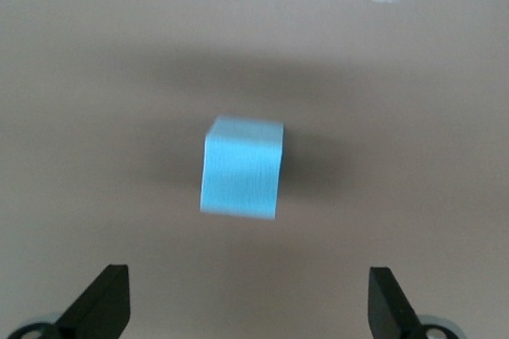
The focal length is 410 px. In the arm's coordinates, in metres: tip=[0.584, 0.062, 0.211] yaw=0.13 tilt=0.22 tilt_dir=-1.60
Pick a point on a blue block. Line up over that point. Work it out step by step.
Blue block: pixel (244, 148)
Going straight down, the gripper lands at: (269, 140)
Offset right in the picture ≈ -0.018 m
Offset up in the picture ≈ -0.003 m
Picture right, in the arm's axes = (cos(yaw), sin(yaw)) = (cos(0.13), sin(0.13)) = (0.992, 0.130)
Picture up, in the arm's axes = (-sin(yaw), cos(yaw)) = (-0.130, 0.992)
Move = offset right × picture right + offset up × picture up = -0.018 × (0.992, 0.130) + (-0.003) × (-0.130, 0.992) = (-0.017, -0.005) m
Goal = tip + move = (0.584, 0.062) + (-0.017, -0.005) = (0.567, 0.057) m
Length of the move = √((-0.017)² + (-0.005)²) = 0.018 m
Lined up to begin with (within 0.02 m)? 0.018 < 0.02, so yes
